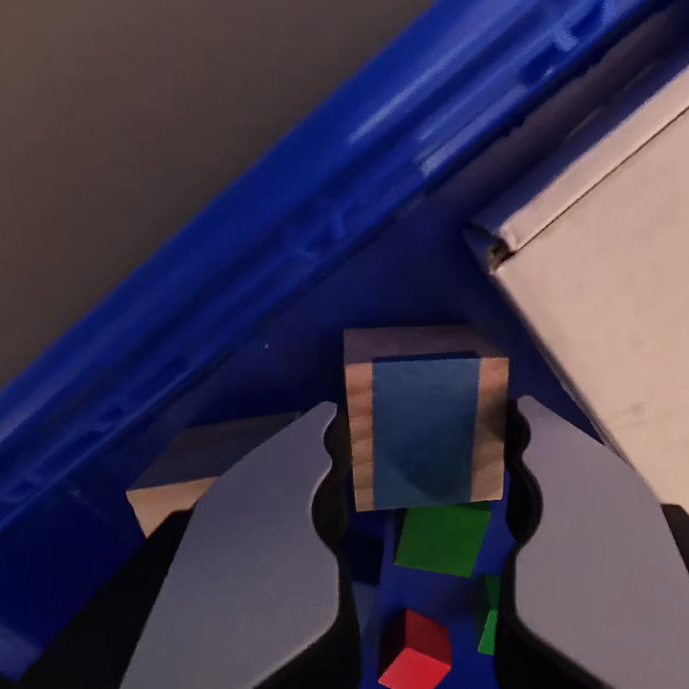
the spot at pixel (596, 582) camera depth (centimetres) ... 6.9
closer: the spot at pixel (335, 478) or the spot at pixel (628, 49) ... spot at pixel (335, 478)
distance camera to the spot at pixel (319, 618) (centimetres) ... 6.9
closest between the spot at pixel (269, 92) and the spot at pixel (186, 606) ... spot at pixel (186, 606)
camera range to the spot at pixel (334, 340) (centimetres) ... 16.8
